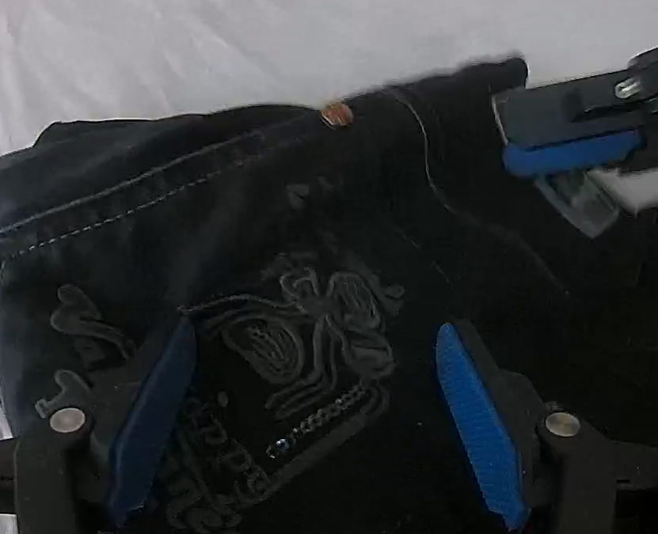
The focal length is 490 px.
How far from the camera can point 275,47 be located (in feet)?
0.98

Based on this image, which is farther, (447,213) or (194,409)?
(447,213)

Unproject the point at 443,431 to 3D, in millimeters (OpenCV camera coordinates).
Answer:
(35, 51, 143)

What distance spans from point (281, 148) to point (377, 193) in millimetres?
43

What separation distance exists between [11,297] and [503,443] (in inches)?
5.27

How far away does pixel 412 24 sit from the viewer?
0.34 metres

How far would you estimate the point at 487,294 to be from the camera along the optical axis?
0.18m

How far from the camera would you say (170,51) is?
282 millimetres

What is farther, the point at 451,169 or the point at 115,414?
the point at 451,169

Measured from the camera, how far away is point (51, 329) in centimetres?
12.4

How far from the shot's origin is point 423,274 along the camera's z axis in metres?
0.18

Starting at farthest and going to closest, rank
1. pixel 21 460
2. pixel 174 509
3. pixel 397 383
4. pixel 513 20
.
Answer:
pixel 513 20 → pixel 397 383 → pixel 174 509 → pixel 21 460

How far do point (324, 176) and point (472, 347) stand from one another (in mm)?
90

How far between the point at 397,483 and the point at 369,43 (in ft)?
0.95

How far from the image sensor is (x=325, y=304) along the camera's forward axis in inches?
6.24

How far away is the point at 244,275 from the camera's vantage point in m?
0.16

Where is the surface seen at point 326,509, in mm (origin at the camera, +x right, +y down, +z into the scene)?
(0, 66, 122)

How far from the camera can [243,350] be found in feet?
0.47

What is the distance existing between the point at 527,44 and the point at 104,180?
35.7 cm

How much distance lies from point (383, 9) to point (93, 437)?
14.67 inches

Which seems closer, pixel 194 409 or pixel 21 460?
pixel 21 460

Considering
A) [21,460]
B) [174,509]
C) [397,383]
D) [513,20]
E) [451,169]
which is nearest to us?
[21,460]

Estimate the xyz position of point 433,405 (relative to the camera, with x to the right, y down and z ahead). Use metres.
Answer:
(0.033, 0.044, 0.148)
